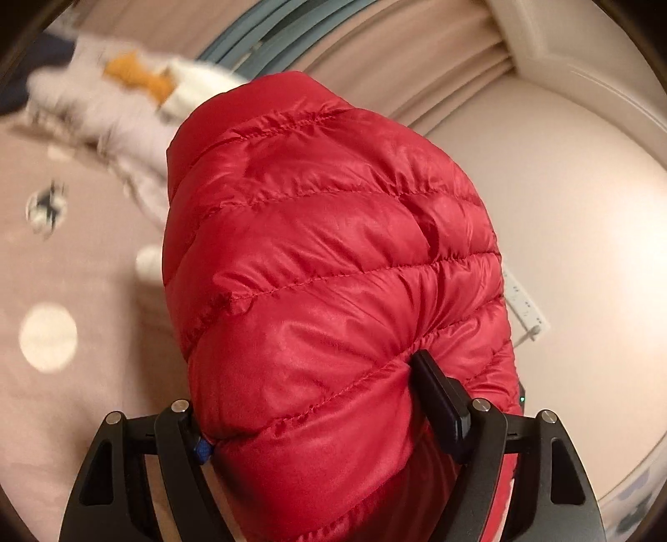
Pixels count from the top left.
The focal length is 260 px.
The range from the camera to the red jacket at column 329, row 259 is 8 cm.
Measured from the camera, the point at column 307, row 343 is 7 cm away.
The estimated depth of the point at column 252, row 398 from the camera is 6 cm.
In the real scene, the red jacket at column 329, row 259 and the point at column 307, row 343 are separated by 3 cm, point to point.
